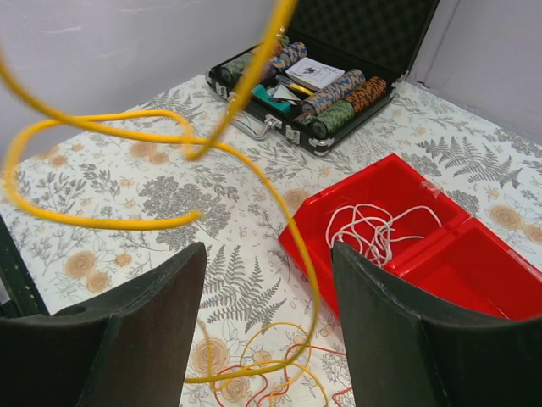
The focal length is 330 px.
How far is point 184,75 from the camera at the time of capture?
732mm

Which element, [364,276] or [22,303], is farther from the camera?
[22,303]

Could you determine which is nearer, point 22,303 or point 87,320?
point 87,320

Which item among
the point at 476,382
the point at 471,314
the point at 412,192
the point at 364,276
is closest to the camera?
the point at 476,382

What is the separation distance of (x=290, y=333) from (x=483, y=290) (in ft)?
0.740

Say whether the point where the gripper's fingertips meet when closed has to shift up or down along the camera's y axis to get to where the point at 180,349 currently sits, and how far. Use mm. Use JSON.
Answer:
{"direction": "down", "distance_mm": 27}

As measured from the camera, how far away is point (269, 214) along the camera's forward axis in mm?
471

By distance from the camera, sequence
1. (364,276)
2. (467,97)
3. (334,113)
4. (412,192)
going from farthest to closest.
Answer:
(467,97)
(334,113)
(412,192)
(364,276)

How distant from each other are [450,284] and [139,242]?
399mm

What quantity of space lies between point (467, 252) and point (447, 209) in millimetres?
52

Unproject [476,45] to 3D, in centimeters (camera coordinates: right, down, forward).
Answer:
(33.8, -26.6, 54.2)

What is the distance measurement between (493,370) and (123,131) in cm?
62.3

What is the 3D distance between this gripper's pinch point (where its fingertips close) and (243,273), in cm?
27.7

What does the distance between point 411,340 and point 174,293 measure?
6.6cm

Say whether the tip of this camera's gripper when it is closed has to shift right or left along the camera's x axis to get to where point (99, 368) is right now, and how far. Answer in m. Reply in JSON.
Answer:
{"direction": "left", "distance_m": 0.029}

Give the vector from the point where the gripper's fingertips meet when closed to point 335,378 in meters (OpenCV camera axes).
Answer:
(0.068, 0.157, 0.192)

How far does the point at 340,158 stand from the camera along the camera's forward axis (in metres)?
0.533

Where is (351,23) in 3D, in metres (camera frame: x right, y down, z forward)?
(0.149, -0.340, 0.611)

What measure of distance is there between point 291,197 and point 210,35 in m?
0.459

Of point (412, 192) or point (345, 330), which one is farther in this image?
point (412, 192)

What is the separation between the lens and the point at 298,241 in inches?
15.13

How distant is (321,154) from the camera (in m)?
0.524

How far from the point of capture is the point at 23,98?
1.758 feet

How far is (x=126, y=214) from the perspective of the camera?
479 millimetres

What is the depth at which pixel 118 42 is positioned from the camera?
1.966 ft

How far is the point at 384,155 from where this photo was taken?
0.533m

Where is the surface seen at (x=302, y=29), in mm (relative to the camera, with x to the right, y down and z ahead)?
(65, -369, 686)
